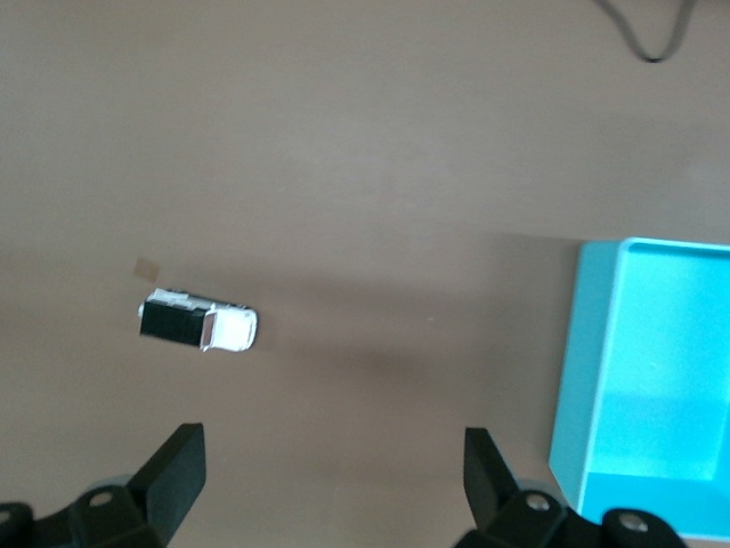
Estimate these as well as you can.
(1) what depth is the spot at [260, 426] at
Use inches.
Solution: roughly 22.0 inches
(2) How far off is the spot at [323, 292] from the spot at [480, 153]? Use inches.
Solution: roughly 9.8 inches
(3) In this photo, does the spot at [169, 530] lie less than 10 inches from the point the shot was taken from?
Solution: yep
(4) Where along the depth axis is the spot at [301, 80], counting from the camera? Use inches.
Solution: roughly 20.0 inches
